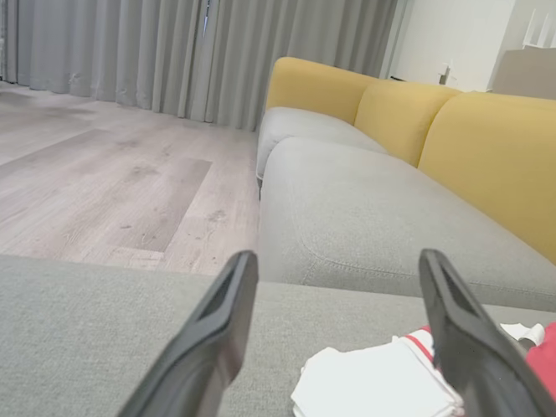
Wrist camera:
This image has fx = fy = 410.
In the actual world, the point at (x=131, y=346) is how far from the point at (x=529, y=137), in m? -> 1.054 m.
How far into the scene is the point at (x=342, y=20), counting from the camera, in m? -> 3.393 m.
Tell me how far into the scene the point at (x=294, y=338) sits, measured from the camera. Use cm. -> 32.9 cm.
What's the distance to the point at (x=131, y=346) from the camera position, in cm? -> 29.8 cm.
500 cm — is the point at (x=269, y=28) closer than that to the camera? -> Yes.
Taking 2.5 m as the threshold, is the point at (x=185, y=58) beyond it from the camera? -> Yes.
